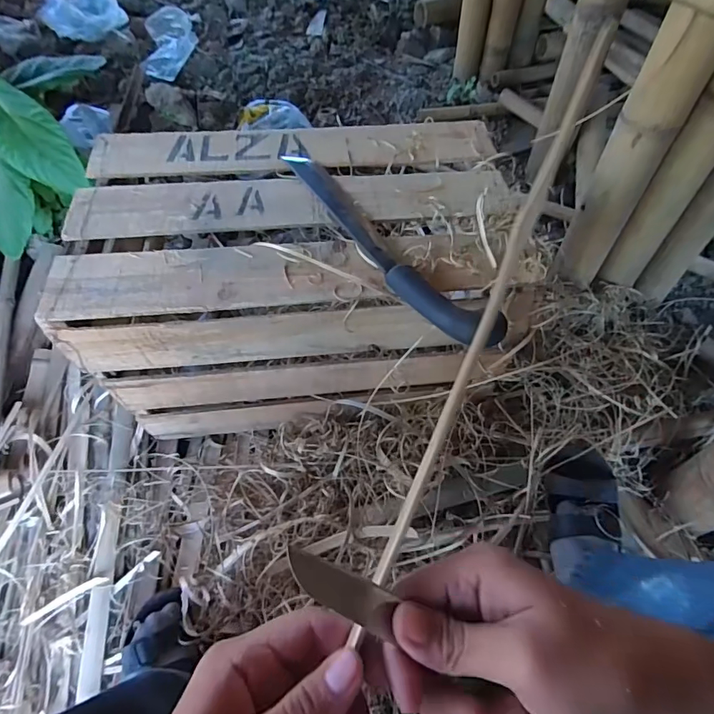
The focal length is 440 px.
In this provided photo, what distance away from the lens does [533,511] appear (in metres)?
0.688

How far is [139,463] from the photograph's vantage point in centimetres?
77.7

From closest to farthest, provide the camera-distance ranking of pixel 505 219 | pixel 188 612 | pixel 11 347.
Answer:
pixel 505 219 < pixel 188 612 < pixel 11 347

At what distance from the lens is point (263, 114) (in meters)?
1.130

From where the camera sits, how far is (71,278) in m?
0.520

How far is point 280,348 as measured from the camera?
0.572 m

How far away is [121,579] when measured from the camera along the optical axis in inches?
26.92

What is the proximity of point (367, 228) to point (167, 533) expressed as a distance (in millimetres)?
572

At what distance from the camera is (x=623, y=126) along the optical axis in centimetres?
64.9

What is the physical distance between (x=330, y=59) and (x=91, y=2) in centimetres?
81.9

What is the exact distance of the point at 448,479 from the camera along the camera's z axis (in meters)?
0.684

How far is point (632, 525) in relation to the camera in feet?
2.076

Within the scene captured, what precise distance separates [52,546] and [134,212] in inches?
20.88

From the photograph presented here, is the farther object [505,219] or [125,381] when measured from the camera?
[125,381]

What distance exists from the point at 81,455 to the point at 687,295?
1.291m

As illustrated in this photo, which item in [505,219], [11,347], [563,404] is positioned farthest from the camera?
[11,347]

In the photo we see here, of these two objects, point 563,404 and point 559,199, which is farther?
point 559,199

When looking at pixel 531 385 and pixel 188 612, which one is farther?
pixel 531 385

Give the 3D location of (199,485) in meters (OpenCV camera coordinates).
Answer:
(-0.267, 0.217, 0.749)

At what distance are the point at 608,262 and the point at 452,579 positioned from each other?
826 mm

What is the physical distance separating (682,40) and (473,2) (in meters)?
0.935

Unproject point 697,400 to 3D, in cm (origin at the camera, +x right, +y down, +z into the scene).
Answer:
(63.5, 8.2, 82.6)

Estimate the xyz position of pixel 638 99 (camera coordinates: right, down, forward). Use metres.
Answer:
(0.390, -0.357, 0.613)
